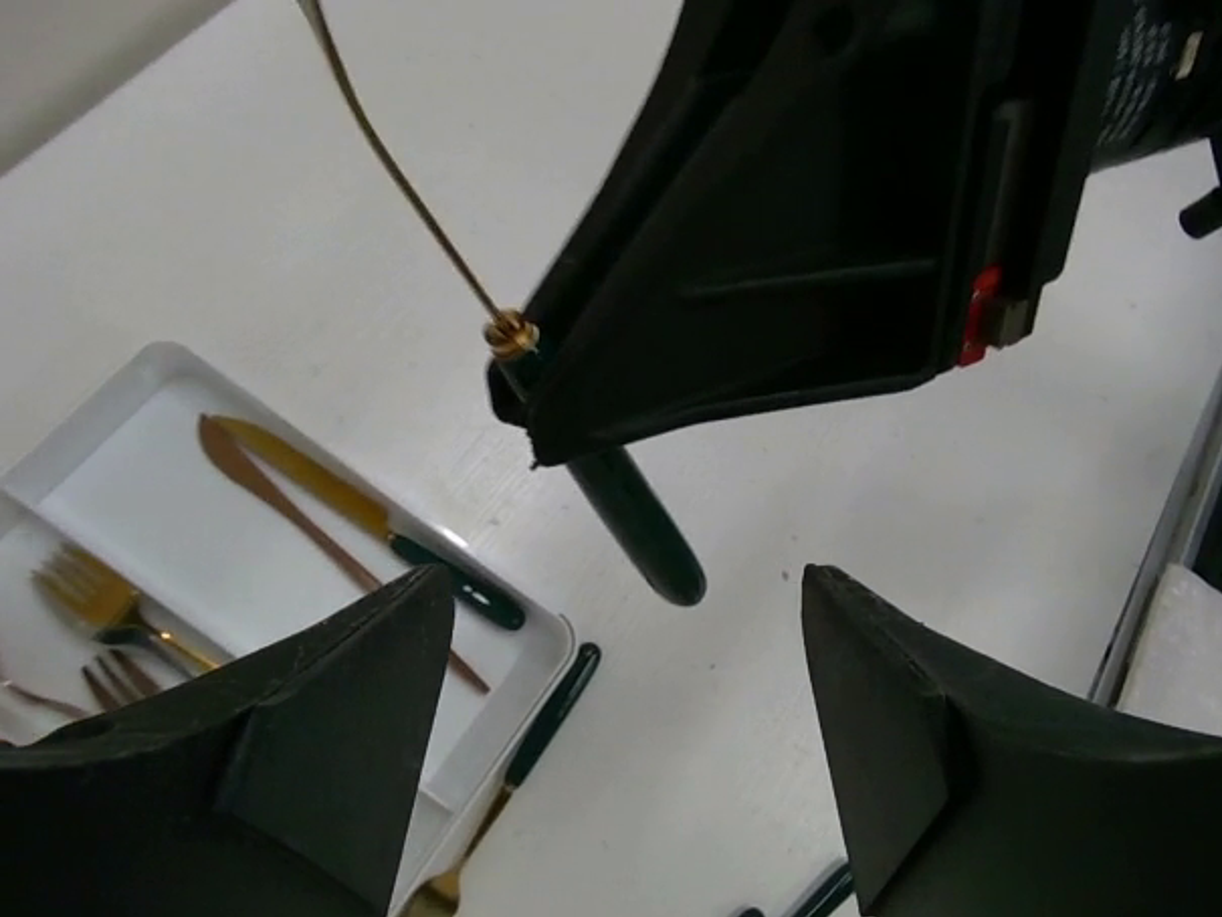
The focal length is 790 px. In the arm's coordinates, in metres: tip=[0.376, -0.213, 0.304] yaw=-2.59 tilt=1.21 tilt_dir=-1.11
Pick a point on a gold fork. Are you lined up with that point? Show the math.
Gold fork: at (83, 586)
Spot straight below the gripper: (528, 689)
Gap right in the image ≈ -0.212 m
Gap up in the image ≈ 0.045 m
Image right, in the arm's axes = (cos(yaw), sin(yaw)) = (cos(-2.59), sin(-2.59)) = (-0.852, -0.524)
Image up, in the arm's axes = (-sin(yaw), cos(yaw)) = (0.524, -0.852)
Move = gap right × image right + gap up × image up = -0.212 × (-0.852, -0.524) + 0.045 × (0.524, -0.852) = (0.204, 0.073) m
Goal = tip + move = (0.376, -0.213) + (0.204, 0.073) = (0.580, -0.140) m
Length of the move = √(0.204² + 0.073²) = 0.217 m
Lined up (within 0.02 m)? 0.217 ≥ 0.02, so no
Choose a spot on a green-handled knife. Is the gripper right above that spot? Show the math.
Green-handled knife: at (263, 443)
Spot straight below the gripper: (528, 689)
Gap right in the image ≈ -0.146 m
Gap up in the image ≈ 0.126 m
Image right, in the arm's axes = (cos(yaw), sin(yaw)) = (cos(-2.59), sin(-2.59)) = (-0.852, -0.524)
Image up, in the arm's axes = (-sin(yaw), cos(yaw)) = (0.524, -0.852)
Move = gap right × image right + gap up × image up = -0.146 × (-0.852, -0.524) + 0.126 × (0.524, -0.852) = (0.190, -0.031) m
Goal = tip + move = (0.376, -0.213) + (0.190, -0.031) = (0.566, -0.244) m
Length of the move = √(0.190² + (-0.031)²) = 0.193 m
Lined up (within 0.02 m)? 0.193 ≥ 0.02, so no
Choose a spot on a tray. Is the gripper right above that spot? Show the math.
Tray: at (124, 483)
Spot straight below the gripper: (528, 689)
Gap right in the image ≈ -0.209 m
Gap up in the image ≈ 0.101 m
Image right, in the arm's axes = (cos(yaw), sin(yaw)) = (cos(-2.59), sin(-2.59)) = (-0.852, -0.524)
Image up, in the arm's axes = (-sin(yaw), cos(yaw)) = (0.524, -0.852)
Move = gap right × image right + gap up × image up = -0.209 × (-0.852, -0.524) + 0.101 × (0.524, -0.852) = (0.231, 0.023) m
Goal = tip + move = (0.376, -0.213) + (0.231, 0.023) = (0.607, -0.190) m
Length of the move = √(0.231² + 0.023²) = 0.232 m
Lined up (within 0.02 m)? 0.232 ≥ 0.02, so no
